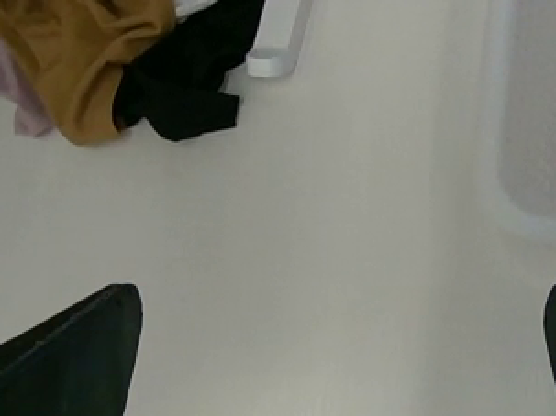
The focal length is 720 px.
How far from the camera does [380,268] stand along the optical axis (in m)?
0.476

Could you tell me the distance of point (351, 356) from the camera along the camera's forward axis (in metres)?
0.467

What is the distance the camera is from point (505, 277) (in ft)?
1.447

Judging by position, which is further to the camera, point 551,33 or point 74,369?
point 551,33

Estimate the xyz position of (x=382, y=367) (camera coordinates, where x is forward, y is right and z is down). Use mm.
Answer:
(457, 67, 102)

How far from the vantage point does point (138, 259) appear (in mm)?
555

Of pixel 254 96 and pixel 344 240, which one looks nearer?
pixel 344 240

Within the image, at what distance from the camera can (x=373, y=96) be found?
0.514 m

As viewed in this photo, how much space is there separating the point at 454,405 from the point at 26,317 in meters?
0.341

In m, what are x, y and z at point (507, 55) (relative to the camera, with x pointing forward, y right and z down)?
(0.371, 0.122, -0.081)

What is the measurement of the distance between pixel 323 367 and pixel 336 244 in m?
0.083

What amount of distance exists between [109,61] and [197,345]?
22.9 cm

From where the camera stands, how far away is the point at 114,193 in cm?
58.1

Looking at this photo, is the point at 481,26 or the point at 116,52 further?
the point at 116,52

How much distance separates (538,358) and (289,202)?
0.659ft

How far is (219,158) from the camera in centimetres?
55.1

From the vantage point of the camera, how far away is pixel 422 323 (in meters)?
0.455

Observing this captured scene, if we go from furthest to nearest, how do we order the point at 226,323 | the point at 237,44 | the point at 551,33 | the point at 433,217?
the point at 237,44 > the point at 226,323 > the point at 433,217 > the point at 551,33

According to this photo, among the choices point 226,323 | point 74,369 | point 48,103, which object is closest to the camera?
point 74,369

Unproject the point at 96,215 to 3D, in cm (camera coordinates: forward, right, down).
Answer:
(58.2, -14.2, 0.6)

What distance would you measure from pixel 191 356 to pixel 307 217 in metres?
0.128

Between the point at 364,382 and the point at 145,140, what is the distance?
26.1 cm

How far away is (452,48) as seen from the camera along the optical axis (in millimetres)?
499
